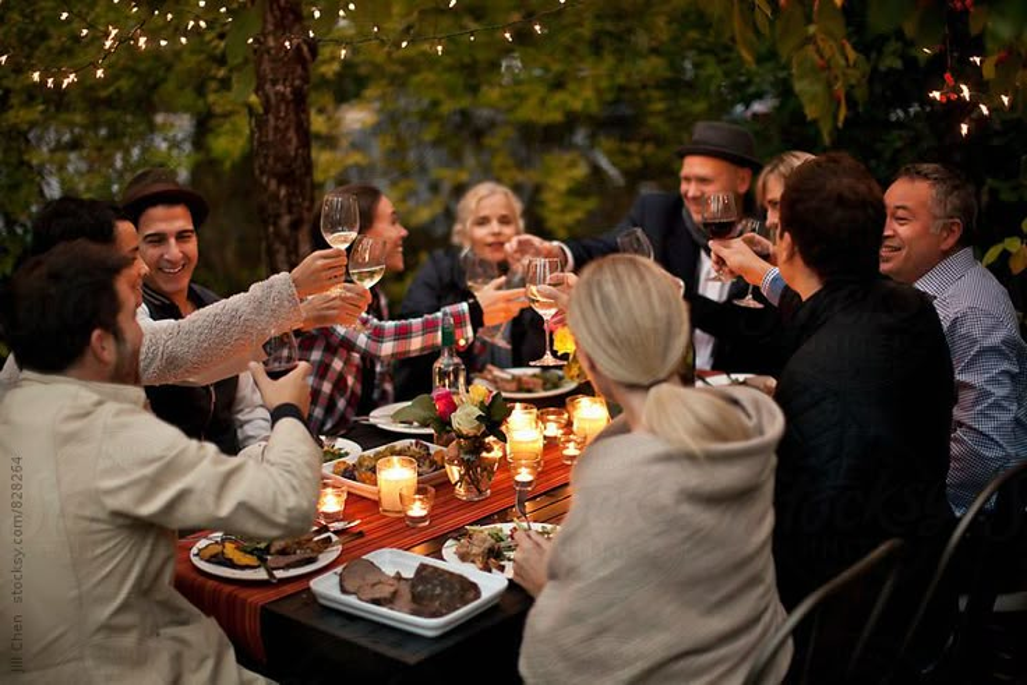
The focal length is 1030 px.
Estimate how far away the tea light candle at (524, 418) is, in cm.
288.3
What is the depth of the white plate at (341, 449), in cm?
314.8
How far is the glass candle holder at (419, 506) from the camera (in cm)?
257.4
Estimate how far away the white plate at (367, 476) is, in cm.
285.0
